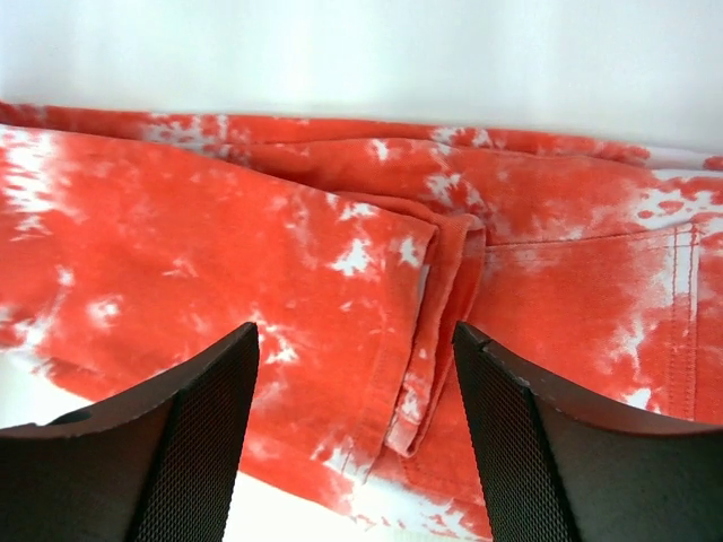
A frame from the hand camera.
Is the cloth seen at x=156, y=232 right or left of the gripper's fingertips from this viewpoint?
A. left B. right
A. left
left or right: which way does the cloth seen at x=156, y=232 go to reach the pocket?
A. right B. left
A. right
